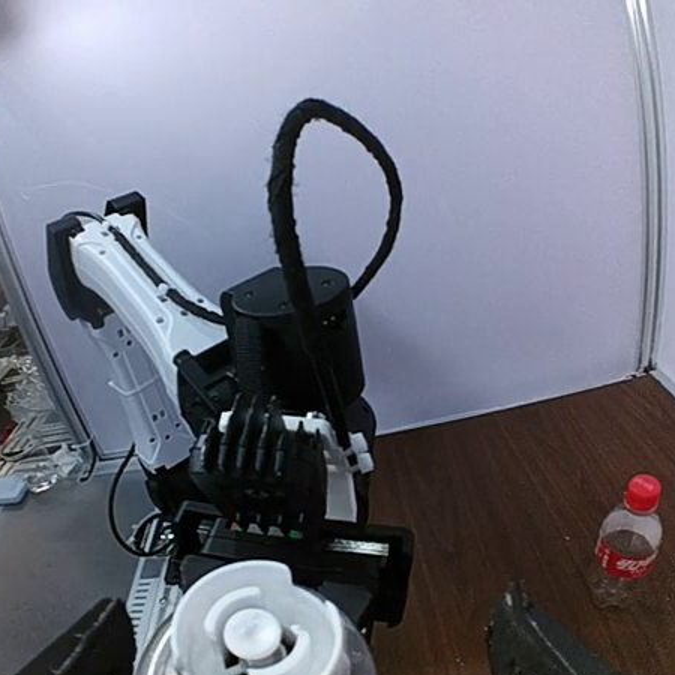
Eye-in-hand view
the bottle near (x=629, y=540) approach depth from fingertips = 0.210 metres
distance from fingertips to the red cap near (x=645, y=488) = 0.391 metres
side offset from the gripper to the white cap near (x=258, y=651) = 0.009 metres left
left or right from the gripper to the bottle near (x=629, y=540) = Right
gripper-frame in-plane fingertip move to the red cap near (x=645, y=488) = 0.285 metres right and 0.156 metres down
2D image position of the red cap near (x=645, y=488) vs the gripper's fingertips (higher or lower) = Higher
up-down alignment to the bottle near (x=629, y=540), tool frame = 0.209 metres down
